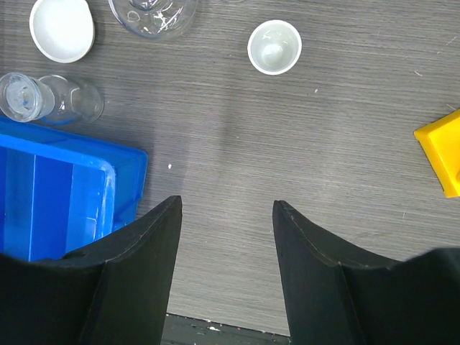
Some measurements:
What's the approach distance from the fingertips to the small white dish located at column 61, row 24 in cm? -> 20.8 cm
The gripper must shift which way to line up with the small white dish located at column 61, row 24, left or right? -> left
